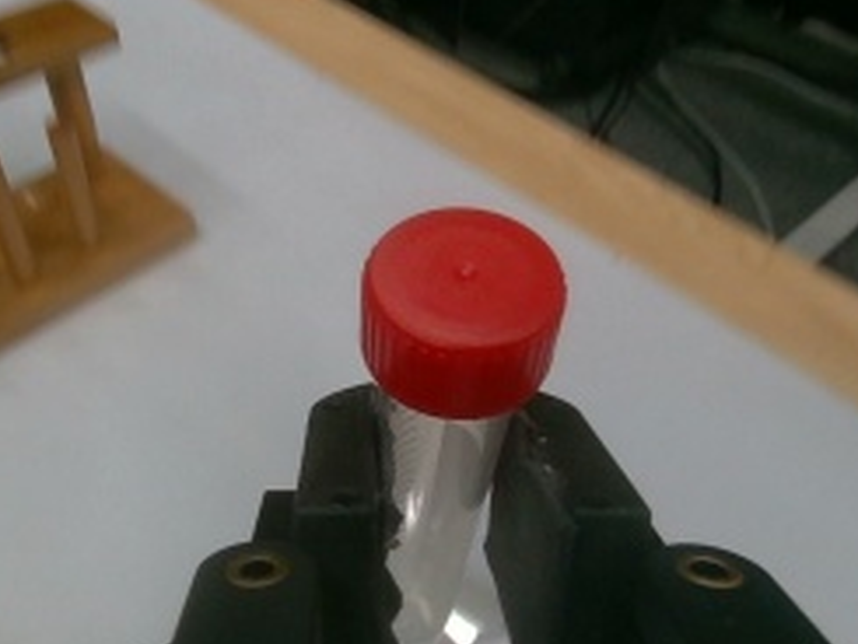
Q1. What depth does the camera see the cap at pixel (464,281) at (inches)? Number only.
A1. 2.6

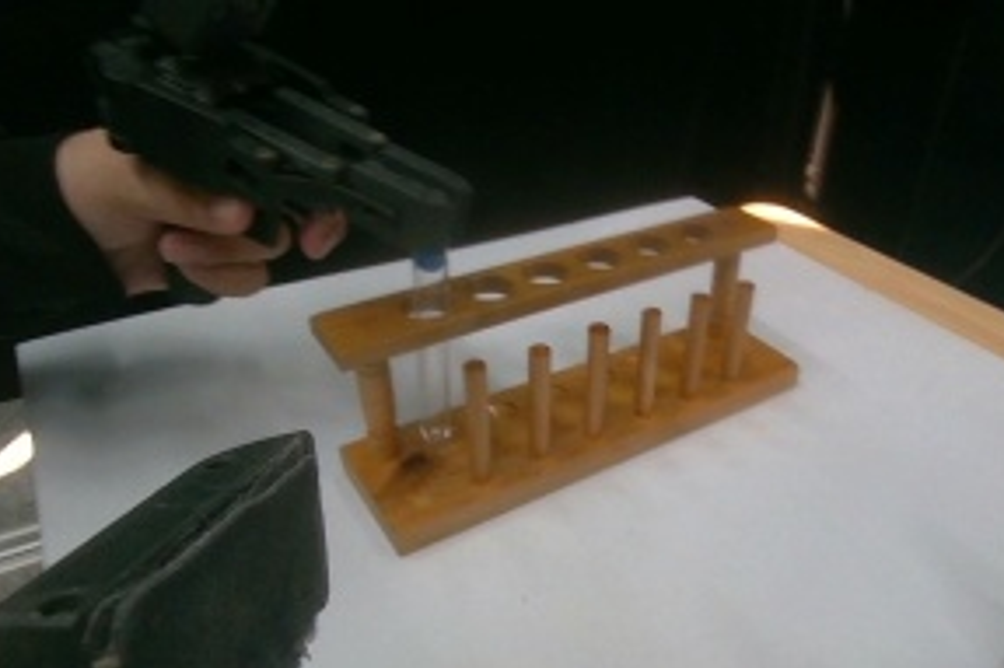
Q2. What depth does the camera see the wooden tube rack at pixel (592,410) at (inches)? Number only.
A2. 14.0

